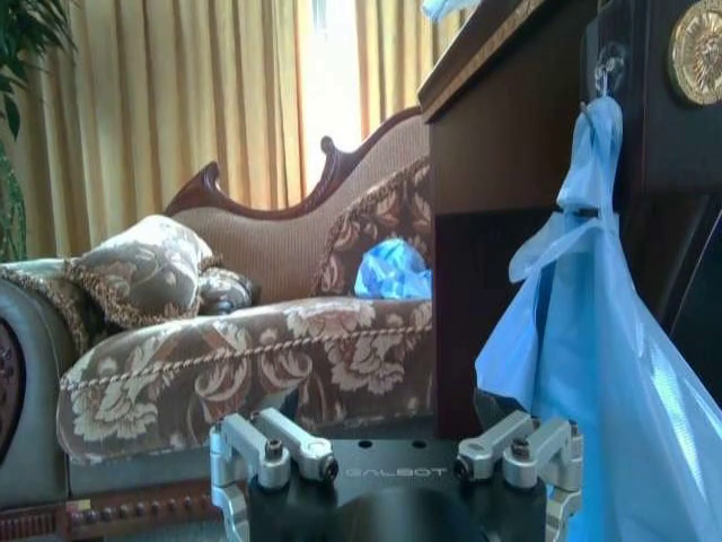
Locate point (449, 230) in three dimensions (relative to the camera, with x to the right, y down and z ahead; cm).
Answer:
(14.0, -5.9, 60.7)

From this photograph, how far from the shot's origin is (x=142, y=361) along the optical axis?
0.88m

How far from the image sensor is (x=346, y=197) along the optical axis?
1.85 m

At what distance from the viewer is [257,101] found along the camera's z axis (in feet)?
7.65

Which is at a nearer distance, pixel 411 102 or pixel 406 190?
pixel 406 190

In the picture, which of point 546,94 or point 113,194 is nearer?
point 546,94

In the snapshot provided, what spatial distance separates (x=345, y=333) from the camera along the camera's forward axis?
940mm

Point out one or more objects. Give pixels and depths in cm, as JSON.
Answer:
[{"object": "garbage bag", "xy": [392, 269], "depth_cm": 134.5}]

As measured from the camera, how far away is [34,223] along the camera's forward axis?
225.7 cm

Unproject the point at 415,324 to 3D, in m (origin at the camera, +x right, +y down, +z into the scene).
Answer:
(0.135, 0.092, 0.968)

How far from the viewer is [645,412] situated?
0.19 meters

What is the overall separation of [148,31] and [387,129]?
5.225 ft

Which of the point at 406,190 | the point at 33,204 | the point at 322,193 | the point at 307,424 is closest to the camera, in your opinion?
the point at 307,424

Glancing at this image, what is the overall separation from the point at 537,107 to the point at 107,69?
2717mm

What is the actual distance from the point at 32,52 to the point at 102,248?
1452mm

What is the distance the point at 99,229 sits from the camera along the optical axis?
2.33 meters

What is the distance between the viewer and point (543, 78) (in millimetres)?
333

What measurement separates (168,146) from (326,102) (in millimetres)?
1031
